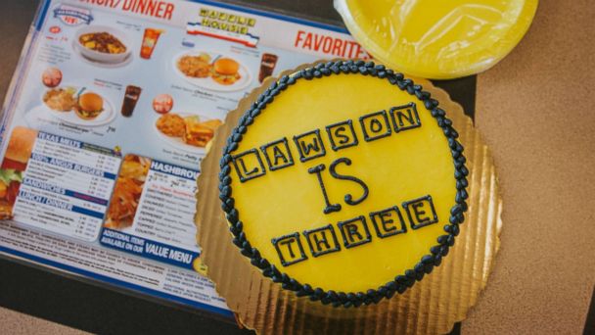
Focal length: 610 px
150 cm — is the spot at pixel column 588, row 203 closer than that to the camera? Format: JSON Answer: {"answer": true}
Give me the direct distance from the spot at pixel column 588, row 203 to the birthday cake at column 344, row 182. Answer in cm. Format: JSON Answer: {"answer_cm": 28.2}
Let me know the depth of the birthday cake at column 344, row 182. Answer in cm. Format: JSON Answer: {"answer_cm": 53.0}
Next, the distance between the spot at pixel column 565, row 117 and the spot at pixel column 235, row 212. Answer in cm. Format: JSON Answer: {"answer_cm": 36.9}
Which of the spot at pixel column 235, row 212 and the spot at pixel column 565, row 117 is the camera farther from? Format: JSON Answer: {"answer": "spot at pixel column 565, row 117"}
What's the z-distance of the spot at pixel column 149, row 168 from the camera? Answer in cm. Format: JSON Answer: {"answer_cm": 65.2}
